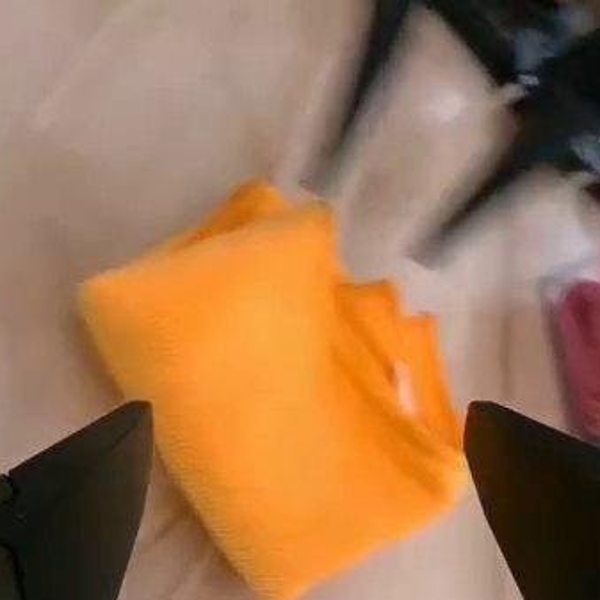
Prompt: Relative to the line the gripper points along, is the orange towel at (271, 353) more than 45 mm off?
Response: no

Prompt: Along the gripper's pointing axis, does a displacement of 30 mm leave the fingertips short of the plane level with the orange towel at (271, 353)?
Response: yes

